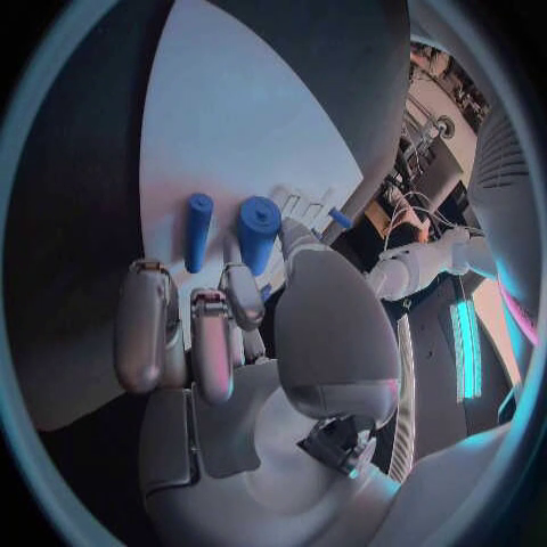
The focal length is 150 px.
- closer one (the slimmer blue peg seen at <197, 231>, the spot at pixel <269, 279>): slimmer blue peg seen at <197, 231>
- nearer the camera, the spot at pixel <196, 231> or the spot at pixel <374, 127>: spot at pixel <196, 231>
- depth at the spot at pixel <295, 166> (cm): 12
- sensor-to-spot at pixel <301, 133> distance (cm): 10
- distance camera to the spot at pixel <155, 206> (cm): 7
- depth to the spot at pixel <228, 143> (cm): 7
